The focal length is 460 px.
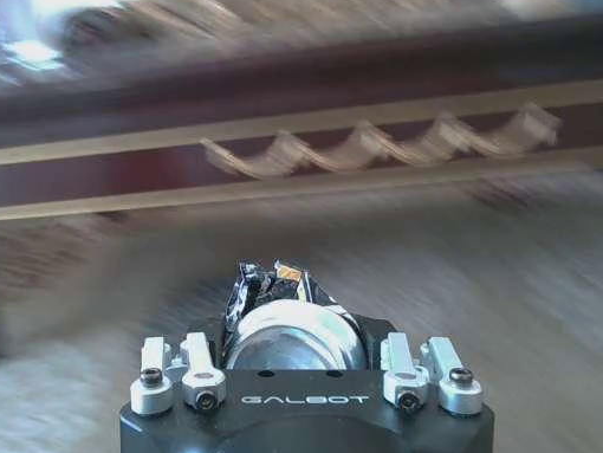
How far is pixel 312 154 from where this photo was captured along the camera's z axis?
1.935ft

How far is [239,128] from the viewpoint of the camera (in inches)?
22.36

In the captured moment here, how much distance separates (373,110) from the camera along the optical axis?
557mm

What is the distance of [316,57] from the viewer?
0.519 metres

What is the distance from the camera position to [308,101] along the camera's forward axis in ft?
1.807

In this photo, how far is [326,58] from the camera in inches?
20.47

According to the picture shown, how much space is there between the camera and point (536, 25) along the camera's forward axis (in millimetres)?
505

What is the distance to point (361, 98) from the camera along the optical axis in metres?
0.548

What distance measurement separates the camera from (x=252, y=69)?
1.717 ft
